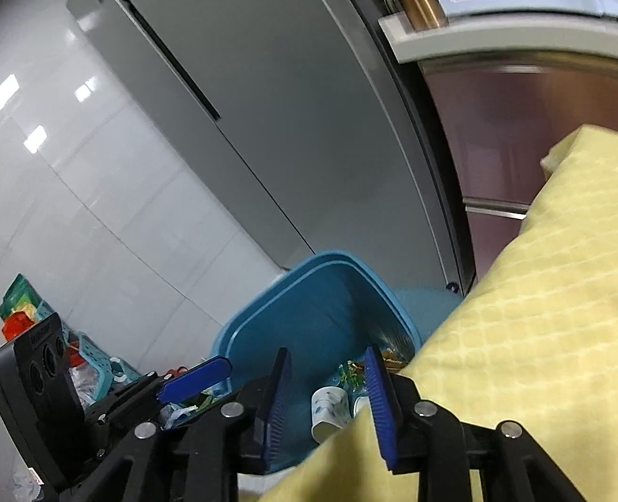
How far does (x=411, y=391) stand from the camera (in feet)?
0.271

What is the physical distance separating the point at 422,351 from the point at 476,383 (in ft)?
0.126

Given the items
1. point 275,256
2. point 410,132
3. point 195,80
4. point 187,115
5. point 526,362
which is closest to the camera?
point 526,362

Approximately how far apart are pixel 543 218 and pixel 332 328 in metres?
0.290

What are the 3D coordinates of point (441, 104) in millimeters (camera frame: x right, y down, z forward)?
(241, -283, 456)

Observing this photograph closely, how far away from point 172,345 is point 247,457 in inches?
53.39

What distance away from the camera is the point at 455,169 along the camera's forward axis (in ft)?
1.953

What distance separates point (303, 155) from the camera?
682 mm

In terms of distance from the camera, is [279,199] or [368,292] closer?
[368,292]

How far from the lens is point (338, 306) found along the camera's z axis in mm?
358

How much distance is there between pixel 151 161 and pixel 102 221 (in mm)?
312

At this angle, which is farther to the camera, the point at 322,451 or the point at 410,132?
the point at 410,132

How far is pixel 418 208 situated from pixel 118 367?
4.100 ft

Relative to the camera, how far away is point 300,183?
2.570 feet

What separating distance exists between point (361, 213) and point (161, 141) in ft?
2.913

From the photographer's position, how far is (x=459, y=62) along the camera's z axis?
1.208 feet

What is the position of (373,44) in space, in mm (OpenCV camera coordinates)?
(103, -362, 402)

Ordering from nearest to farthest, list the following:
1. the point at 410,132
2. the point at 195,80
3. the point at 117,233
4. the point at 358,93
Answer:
the point at 358,93, the point at 410,132, the point at 195,80, the point at 117,233

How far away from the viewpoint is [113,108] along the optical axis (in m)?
0.874

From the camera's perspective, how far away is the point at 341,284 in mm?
342

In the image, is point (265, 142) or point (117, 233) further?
point (117, 233)

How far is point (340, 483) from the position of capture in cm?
11.0

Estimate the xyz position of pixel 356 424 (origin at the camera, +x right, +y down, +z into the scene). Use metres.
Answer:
(0.024, 0.091, 0.132)
